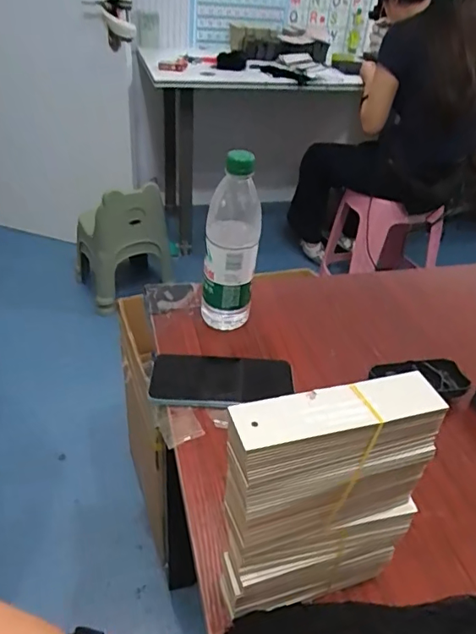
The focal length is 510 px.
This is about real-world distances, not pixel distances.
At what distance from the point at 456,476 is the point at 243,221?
35.9 centimetres

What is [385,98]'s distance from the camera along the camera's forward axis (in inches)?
61.77

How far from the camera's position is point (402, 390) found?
0.305m

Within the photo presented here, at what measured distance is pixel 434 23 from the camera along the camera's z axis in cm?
143.4

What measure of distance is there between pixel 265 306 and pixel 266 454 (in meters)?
0.459

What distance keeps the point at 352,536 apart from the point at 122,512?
977 mm

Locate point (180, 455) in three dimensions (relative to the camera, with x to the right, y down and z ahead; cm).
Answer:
(-5.8, 13.9, 51.0)

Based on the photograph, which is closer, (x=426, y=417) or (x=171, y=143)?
(x=426, y=417)

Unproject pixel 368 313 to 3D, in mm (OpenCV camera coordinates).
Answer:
(193, -6, 751)

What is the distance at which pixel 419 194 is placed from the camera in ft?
5.898

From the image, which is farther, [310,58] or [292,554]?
[310,58]

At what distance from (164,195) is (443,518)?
7.169 ft

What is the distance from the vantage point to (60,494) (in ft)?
4.120

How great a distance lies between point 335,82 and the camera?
1.838 m

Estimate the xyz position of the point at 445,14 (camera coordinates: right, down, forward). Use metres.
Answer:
(0.592, -0.861, 1.431)

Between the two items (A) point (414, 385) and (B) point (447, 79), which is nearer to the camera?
(A) point (414, 385)

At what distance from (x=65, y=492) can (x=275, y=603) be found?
101.0cm

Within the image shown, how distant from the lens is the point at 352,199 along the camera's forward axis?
180.8 cm

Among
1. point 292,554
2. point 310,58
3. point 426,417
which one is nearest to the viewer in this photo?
point 426,417

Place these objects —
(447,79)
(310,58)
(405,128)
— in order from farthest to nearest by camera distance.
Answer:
(310,58) > (405,128) > (447,79)

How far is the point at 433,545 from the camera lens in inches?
17.67

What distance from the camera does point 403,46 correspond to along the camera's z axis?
4.826 ft

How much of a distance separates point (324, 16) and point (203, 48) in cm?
53.2
